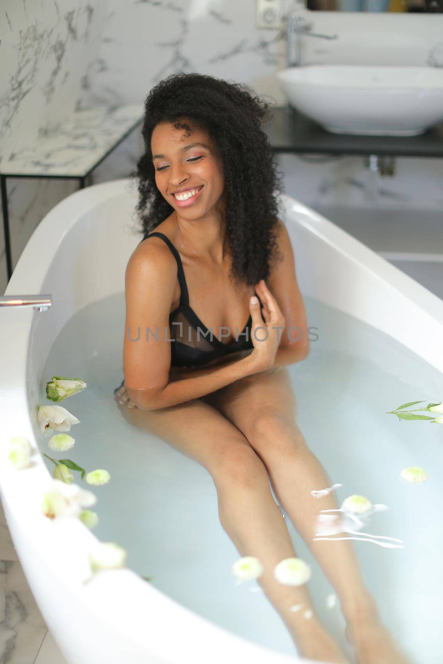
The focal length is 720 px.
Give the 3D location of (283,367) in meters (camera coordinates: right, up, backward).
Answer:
(0.15, -0.08, -1.70)

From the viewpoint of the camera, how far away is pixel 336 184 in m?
3.19

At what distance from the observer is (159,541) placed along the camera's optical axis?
1.20 m

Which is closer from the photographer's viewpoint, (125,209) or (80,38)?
(125,209)

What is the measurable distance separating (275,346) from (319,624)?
63 cm

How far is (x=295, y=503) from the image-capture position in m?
1.24

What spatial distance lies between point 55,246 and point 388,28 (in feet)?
6.00

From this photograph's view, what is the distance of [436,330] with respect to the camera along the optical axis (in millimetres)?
1606

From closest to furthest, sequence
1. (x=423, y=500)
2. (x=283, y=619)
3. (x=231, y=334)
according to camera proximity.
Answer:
1. (x=283, y=619)
2. (x=423, y=500)
3. (x=231, y=334)

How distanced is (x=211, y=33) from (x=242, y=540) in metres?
2.40

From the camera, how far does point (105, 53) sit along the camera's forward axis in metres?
3.05

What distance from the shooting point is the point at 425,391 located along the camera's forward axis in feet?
5.20

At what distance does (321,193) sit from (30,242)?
1729mm

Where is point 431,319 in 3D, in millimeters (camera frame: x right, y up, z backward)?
(474, 29, -1621)

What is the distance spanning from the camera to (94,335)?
74.4 inches

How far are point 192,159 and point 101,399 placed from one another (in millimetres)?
561

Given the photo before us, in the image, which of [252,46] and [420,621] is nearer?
[420,621]

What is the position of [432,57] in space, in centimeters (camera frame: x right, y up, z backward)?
(85, 111, -290)

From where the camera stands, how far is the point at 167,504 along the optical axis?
4.30 feet

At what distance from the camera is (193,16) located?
9.65ft

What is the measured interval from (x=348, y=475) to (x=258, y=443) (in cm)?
18

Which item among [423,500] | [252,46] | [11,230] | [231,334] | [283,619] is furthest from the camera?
[252,46]

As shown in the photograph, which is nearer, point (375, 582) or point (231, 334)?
point (375, 582)
